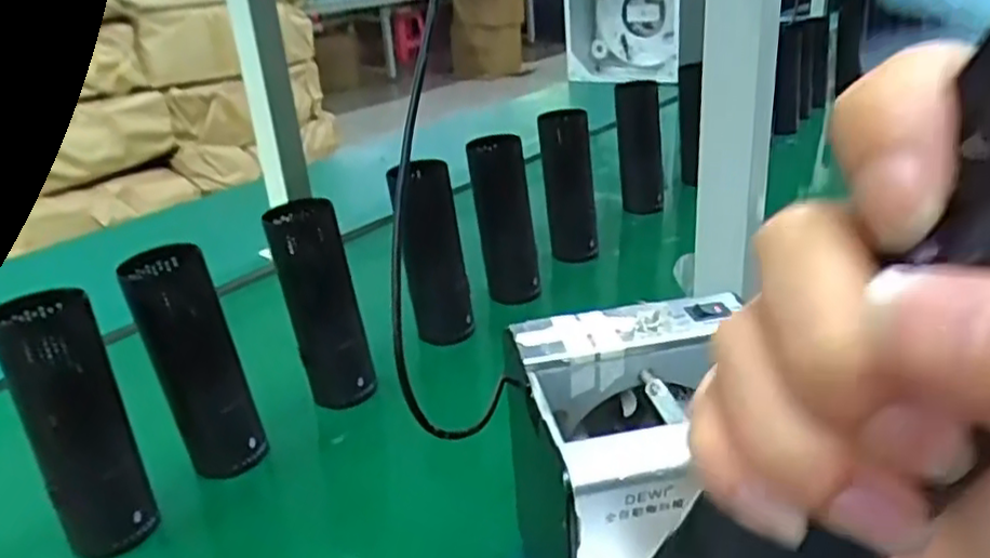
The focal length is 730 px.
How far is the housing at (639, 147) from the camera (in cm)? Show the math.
Opposite edges: (635, 80), (643, 214)
Physical span ≈ 17.0 cm
Span in pixels = sqrt((643 - 635)^2 + (214 - 80)^2) = 134 px
Depth = focal length * physical span / span in pixels = 730 * 17.0 / 134 = 92.6 cm
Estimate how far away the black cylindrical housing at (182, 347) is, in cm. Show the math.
Opposite edges: (153, 248), (237, 475)
Physical span ≈ 17.2 cm
Span in pixels = sqrt((237 - 153)^2 + (475 - 248)^2) = 242 px
Depth = focal length * physical span / span in pixels = 730 * 17.2 / 242 = 51.9 cm
